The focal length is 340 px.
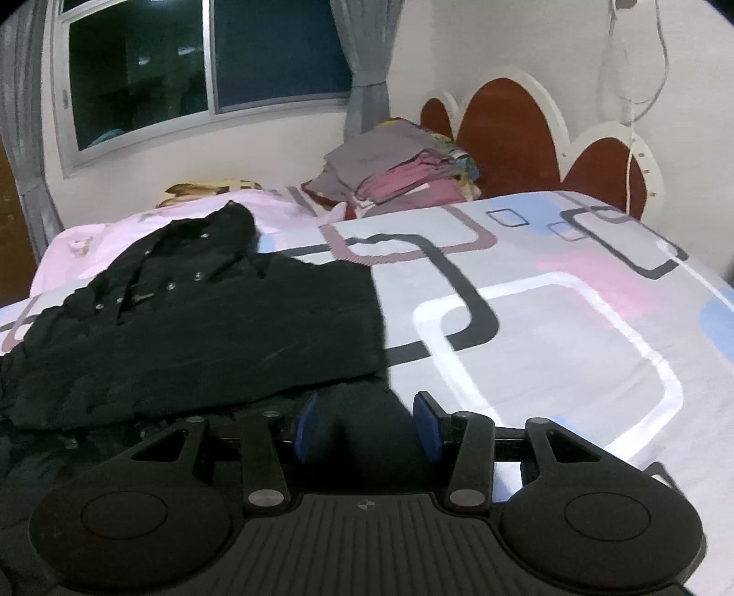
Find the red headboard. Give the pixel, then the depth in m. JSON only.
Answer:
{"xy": [505, 133], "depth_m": 1.166}

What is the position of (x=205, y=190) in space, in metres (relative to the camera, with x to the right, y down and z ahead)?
(-0.694, -0.552, 1.285)

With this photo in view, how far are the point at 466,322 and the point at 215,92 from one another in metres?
1.753

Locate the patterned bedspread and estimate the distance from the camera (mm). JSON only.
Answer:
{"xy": [574, 330], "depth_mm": 333}

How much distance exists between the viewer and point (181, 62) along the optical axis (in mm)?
1163

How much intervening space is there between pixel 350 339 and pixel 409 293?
0.415ft

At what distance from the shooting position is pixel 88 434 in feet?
0.666

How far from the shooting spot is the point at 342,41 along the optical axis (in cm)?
133.0

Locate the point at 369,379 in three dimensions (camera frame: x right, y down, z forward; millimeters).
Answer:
(3, 48, 263)

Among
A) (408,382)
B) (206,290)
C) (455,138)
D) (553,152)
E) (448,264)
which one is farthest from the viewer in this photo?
(455,138)

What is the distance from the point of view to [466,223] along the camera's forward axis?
1.803 feet

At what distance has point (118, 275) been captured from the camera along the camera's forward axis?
15.49 inches

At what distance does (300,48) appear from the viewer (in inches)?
52.92

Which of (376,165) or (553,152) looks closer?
(553,152)

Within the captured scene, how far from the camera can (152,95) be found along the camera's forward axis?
1204 mm

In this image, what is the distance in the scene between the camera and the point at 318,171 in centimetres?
174.3

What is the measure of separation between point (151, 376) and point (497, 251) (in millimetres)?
469

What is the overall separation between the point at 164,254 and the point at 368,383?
1.238ft

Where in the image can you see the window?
(207, 69)

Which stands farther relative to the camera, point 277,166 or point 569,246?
point 277,166
